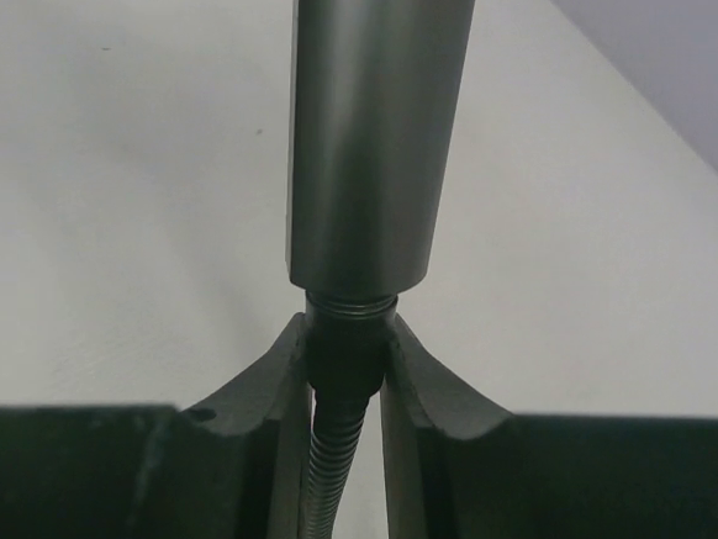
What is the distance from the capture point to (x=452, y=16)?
3.40 inches

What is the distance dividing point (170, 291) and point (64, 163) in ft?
0.389

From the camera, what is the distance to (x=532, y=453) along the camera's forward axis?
3.5cm

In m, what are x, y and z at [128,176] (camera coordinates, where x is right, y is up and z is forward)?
(-0.159, 0.064, 0.329)

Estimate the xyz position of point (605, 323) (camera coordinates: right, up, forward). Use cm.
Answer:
(19.7, -4.4, 38.6)

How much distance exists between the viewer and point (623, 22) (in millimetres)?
577

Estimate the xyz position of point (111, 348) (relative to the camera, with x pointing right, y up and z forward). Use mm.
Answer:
(-144, -46, 278)

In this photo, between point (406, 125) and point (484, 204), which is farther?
point (484, 204)

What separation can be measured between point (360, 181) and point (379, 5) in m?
0.031

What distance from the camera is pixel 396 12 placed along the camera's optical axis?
8.1cm

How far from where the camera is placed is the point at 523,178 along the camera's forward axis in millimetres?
435

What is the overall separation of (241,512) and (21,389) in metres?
0.261

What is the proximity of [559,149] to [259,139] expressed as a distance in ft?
0.945

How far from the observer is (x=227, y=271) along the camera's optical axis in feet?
1.043

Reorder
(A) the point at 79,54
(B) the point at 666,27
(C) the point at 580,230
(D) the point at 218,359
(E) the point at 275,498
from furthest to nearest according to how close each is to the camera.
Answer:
1. (B) the point at 666,27
2. (C) the point at 580,230
3. (A) the point at 79,54
4. (D) the point at 218,359
5. (E) the point at 275,498

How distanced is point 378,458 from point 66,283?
0.216 meters

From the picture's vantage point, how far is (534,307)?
0.374 metres

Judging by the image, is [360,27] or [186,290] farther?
[186,290]

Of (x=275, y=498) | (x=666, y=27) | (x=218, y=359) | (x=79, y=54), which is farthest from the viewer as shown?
(x=666, y=27)

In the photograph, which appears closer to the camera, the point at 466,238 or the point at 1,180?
the point at 1,180

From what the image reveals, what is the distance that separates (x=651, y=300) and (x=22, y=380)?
0.463 metres

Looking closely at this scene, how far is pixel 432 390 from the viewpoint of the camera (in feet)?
0.287

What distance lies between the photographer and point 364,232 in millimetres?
100
